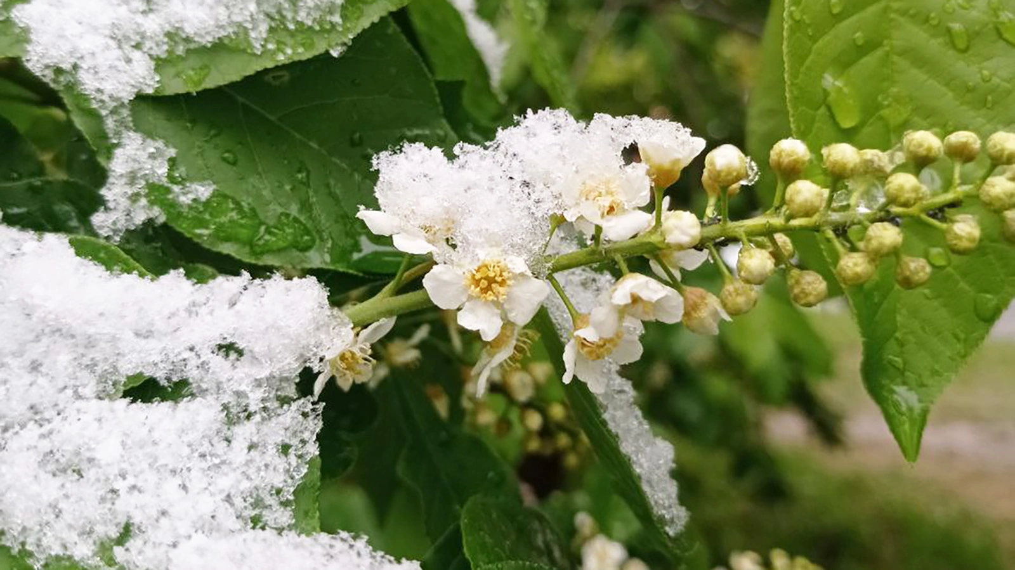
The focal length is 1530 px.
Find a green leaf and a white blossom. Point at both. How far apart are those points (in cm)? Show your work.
Green leaf: at (295, 153), depth ≈ 19.7 cm
White blossom: at (487, 292), depth ≈ 17.7 cm
Gap in the image plane ≈ 3.1 cm
Depth gap = 19.7 - 17.7 = 2.0 cm
Total distance = √(gap in the image plane² + depth gap²) = √(3.1² + 2.0²) = 3.7 cm
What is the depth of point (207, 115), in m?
0.192
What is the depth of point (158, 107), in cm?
18.7
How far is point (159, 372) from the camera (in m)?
0.176
